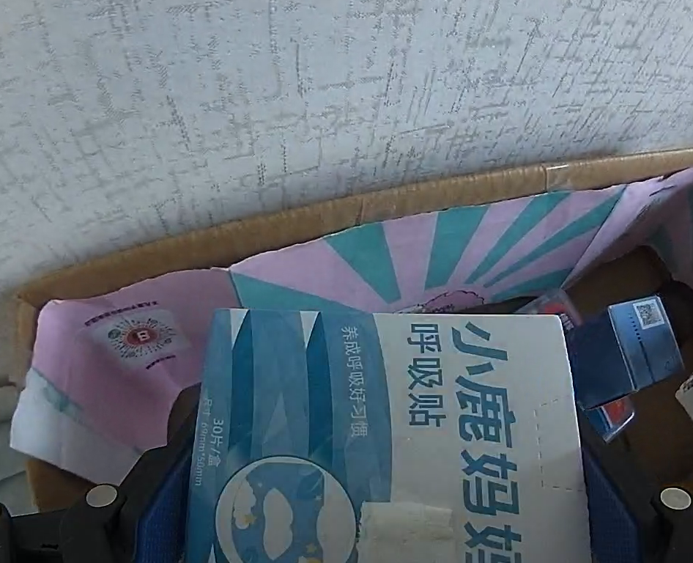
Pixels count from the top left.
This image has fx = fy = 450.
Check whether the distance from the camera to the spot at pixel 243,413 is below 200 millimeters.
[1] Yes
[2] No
1
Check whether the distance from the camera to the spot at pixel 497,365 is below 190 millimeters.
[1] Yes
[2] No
1
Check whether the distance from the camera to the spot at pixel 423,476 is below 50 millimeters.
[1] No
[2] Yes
1
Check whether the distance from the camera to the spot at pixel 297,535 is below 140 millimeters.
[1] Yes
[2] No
1
